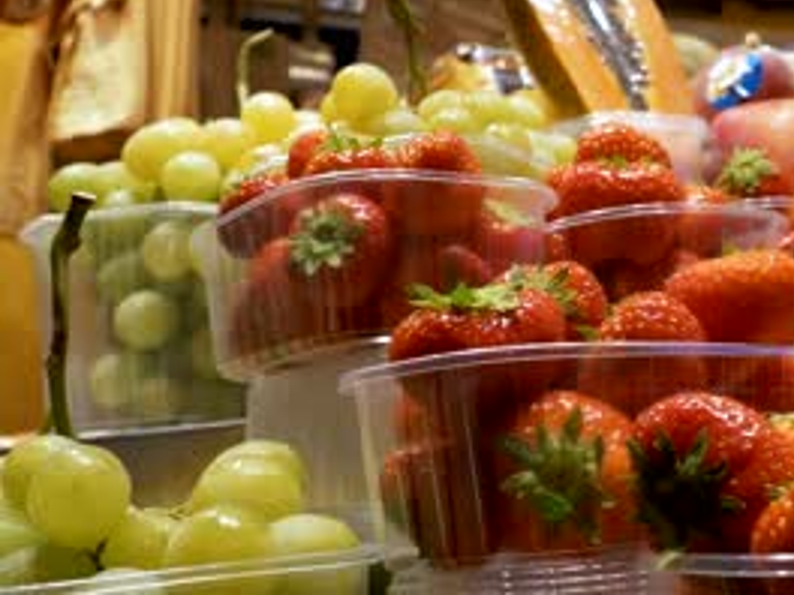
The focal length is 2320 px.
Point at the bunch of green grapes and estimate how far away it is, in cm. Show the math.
Location: (145, 323)
Opposite edges: (127, 214), (163, 422)
Apparent size = √((163 − 127)² + (422 − 214)²) = 211 px
Actual size ≈ 7.7 cm
Depth = focal length × actual size ÷ apparent size = 2320 × 7.7 ÷ 211 = 84.7 cm
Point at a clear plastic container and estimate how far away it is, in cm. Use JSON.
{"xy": [482, 404], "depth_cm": 62.5}
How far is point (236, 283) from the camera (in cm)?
76.4
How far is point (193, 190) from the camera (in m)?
0.866
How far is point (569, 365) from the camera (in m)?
0.632
